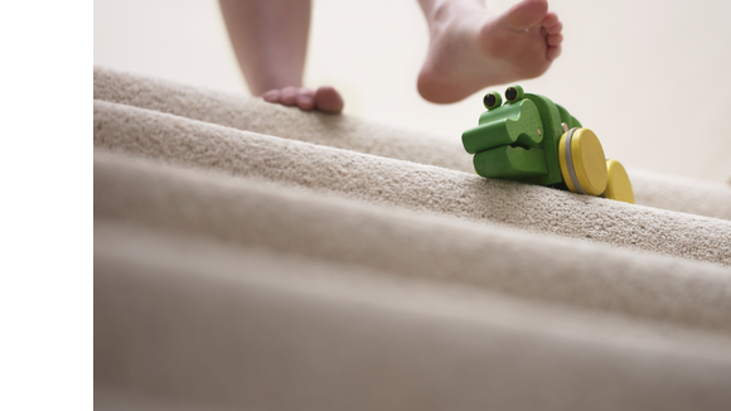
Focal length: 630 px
**Tell me how far it is between the green frog toy at pixel (542, 148) and the toy wheel at pixel (582, 162).
a. 3cm
b. 7cm**
a

**Which one's further back, the toy wheel at pixel (582, 162) or point (174, 213)?
a. point (174, 213)
b. the toy wheel at pixel (582, 162)**
b

**For this image, determine the depth of the green frog toy at pixel (542, 148).
a. 9cm
b. 28cm
c. 49cm
d. 16cm**
c

